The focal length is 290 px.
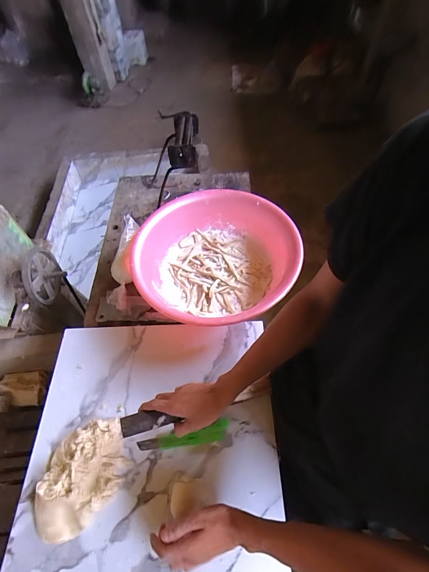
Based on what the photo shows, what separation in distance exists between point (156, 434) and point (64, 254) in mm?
1721

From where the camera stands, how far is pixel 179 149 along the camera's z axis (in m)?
0.731

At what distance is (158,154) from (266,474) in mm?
2324

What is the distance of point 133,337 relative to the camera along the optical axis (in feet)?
2.366

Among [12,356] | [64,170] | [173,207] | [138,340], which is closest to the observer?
[138,340]

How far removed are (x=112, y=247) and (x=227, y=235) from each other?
0.356 metres

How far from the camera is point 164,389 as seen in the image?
2.144 ft

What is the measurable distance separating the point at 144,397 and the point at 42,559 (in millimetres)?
306

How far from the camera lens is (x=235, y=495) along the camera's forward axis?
53.8 cm

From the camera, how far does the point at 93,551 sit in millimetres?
512

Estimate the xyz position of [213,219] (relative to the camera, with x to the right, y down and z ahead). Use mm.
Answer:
(-4, -203, 885)

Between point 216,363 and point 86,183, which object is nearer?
point 216,363

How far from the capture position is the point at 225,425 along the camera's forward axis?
0.600 metres

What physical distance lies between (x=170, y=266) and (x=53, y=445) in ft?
1.622

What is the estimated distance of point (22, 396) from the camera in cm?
101.5

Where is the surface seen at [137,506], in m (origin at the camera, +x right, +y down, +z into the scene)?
(-0.142, 0.408, 0.542)

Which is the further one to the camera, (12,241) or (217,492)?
(12,241)

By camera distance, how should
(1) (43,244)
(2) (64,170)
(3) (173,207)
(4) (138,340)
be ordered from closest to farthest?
(4) (138,340)
(3) (173,207)
(1) (43,244)
(2) (64,170)

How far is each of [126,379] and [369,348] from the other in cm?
53.7

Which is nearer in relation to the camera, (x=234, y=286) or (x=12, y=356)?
(x=234, y=286)

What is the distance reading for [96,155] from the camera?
2.280 m

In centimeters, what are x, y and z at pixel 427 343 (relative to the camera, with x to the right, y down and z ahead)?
(16.4, 4.4, 22.5)

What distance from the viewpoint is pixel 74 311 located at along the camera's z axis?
1196 mm
